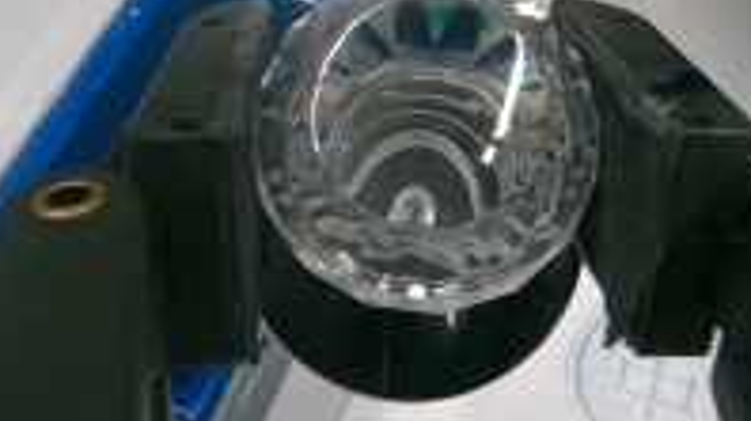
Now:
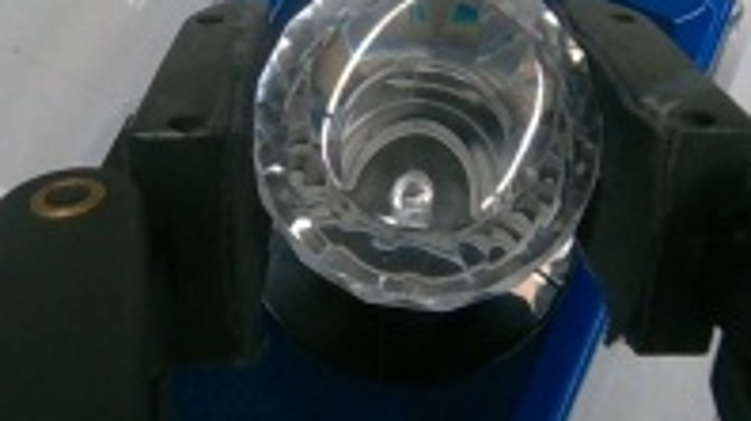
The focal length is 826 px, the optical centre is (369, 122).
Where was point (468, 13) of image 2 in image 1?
moved
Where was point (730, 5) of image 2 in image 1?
hidden
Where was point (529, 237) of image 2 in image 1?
moved
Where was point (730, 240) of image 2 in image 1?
on the gripper
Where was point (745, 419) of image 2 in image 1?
on the gripper
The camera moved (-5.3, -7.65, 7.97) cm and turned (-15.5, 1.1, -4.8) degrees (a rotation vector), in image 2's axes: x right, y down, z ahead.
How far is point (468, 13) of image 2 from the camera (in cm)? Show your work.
Match in image 1: it moved, so can't triangulate
Depth ≈ 9.8 cm
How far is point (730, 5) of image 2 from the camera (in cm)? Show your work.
Match in image 1: hidden, so can't triangulate
Depth ≈ 14.9 cm
